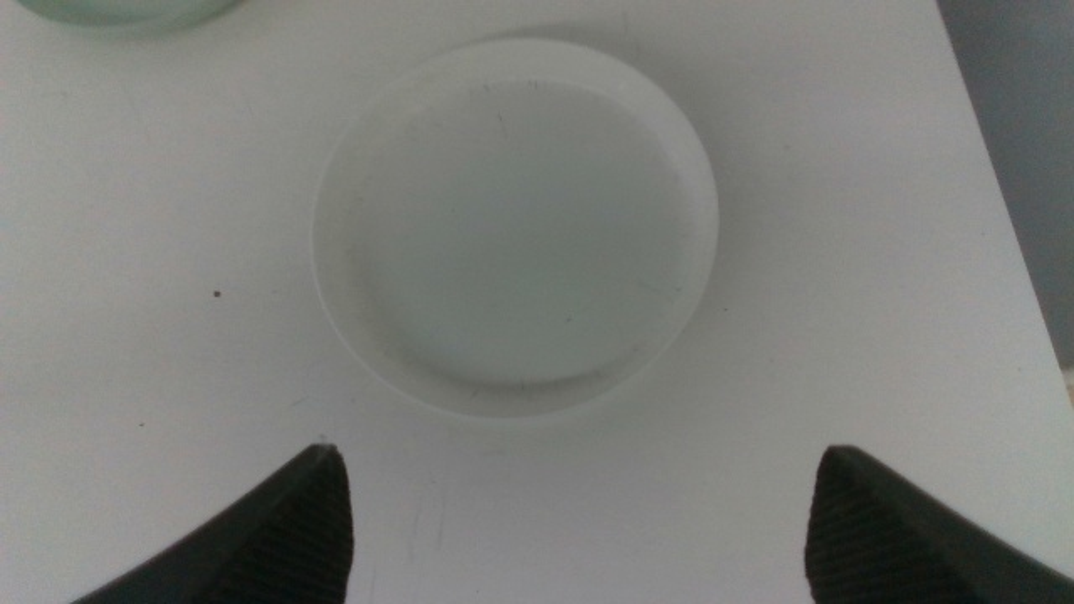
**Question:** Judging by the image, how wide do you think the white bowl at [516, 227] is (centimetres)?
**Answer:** 19.5cm.

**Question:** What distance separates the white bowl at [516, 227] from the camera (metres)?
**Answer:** 0.370m.

